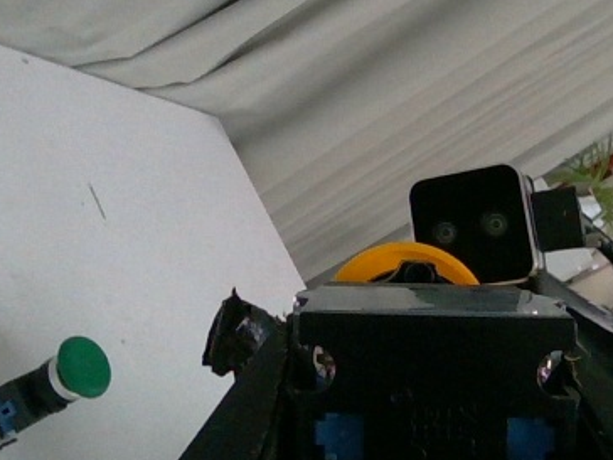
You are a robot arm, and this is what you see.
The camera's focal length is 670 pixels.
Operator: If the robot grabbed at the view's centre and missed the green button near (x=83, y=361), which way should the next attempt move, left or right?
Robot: left
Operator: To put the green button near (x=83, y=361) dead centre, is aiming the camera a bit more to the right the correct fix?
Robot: no
